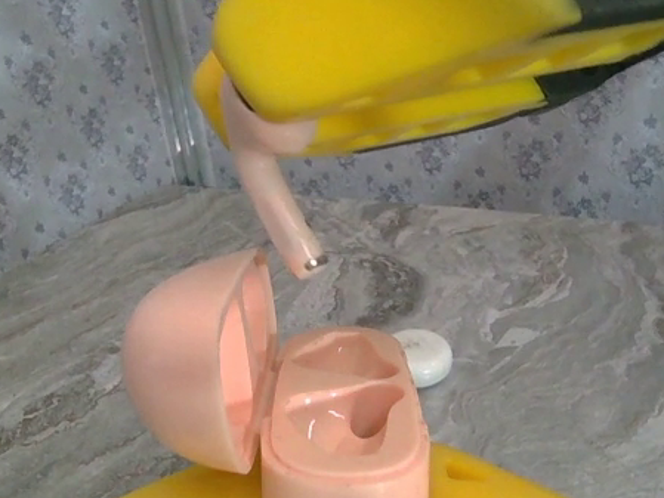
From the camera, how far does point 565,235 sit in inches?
21.82

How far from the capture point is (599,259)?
50.7cm

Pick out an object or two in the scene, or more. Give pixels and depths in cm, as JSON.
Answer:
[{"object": "case", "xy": [342, 485], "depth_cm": 5.9}, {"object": "white puck", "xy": [422, 356], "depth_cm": 37.4}]

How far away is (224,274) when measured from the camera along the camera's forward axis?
79 millimetres

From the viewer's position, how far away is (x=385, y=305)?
471mm

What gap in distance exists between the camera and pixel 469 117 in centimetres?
11.0

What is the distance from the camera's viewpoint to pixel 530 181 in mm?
676

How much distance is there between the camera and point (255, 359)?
0.261 ft

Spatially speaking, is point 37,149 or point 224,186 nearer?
point 37,149

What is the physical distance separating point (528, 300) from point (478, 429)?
152 mm

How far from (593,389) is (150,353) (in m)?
0.356

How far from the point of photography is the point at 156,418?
6.7 cm

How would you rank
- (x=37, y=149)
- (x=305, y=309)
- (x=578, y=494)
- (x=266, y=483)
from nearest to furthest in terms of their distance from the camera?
(x=266, y=483)
(x=578, y=494)
(x=305, y=309)
(x=37, y=149)

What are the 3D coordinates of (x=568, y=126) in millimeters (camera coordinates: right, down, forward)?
(258, -134, 634)

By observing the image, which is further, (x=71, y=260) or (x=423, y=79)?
(x=71, y=260)

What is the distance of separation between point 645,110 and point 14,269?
0.670 metres

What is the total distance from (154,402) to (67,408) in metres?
0.370

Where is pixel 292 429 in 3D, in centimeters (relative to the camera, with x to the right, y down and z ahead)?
(-0.5, 2.1, 6.8)
